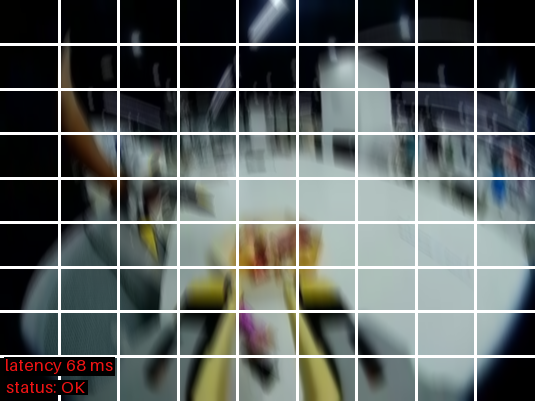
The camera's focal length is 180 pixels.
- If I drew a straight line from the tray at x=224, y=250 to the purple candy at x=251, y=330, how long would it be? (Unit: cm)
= 18.5
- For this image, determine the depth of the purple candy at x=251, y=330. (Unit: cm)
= 17.7
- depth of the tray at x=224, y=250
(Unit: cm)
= 33.8
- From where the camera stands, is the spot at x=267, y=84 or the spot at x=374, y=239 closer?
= spot at x=374, y=239
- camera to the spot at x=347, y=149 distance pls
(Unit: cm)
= 256.0
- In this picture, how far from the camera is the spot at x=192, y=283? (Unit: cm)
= 26.6
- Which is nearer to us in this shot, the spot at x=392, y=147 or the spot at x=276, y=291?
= spot at x=276, y=291
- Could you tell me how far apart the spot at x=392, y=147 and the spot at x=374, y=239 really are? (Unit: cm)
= 251.2
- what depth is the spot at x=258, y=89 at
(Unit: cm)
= 511.5
